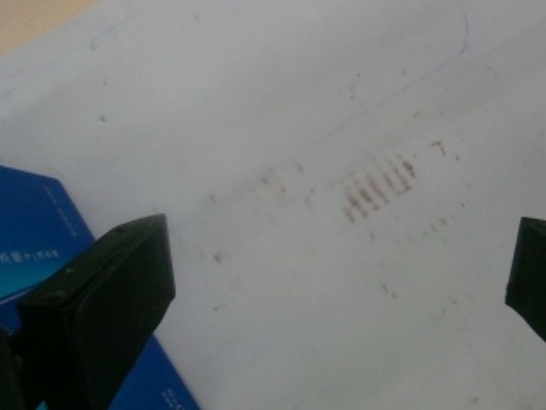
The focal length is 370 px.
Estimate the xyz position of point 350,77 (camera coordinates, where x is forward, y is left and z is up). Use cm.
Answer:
(32.1, -6.9, 11.2)

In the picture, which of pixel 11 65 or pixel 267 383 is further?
pixel 11 65

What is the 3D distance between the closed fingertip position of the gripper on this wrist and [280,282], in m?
0.213

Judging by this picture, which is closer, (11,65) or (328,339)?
(328,339)

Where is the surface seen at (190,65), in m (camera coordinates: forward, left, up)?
(0.329, 0.071, 0.121)

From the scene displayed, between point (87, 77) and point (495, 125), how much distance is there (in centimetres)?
36.0

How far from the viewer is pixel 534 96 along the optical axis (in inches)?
12.28

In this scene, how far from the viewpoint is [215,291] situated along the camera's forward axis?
0.319m

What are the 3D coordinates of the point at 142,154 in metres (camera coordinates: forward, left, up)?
(0.328, 0.111, 0.043)

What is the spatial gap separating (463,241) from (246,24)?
0.882ft

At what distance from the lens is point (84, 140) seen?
0.331m

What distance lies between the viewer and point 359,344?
0.311 m

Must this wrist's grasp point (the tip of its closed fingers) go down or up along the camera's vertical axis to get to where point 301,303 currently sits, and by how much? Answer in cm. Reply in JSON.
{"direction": "down", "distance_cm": 7.6}

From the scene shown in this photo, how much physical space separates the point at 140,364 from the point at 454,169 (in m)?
0.297

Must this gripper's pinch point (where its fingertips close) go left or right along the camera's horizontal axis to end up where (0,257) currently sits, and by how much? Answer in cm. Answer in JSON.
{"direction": "left", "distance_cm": 17.0}

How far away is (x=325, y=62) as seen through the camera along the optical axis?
1.059ft

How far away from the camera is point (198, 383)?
31.7 centimetres

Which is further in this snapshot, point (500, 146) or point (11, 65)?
point (11, 65)

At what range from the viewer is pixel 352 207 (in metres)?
0.316

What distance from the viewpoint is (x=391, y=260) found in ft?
1.025

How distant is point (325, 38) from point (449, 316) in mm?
267

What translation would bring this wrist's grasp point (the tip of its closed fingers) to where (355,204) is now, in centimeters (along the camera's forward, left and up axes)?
(20.3, -5.3, 0.8)

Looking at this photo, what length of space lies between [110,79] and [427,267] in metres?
0.320

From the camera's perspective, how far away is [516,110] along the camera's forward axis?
0.312 meters

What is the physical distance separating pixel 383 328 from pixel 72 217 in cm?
27.3
